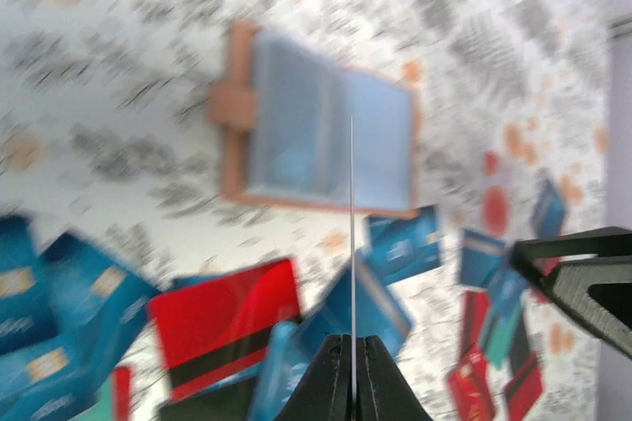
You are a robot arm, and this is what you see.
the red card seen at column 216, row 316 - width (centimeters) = 5.3
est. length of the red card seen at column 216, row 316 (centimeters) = 7.9
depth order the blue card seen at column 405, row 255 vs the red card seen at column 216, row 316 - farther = blue card
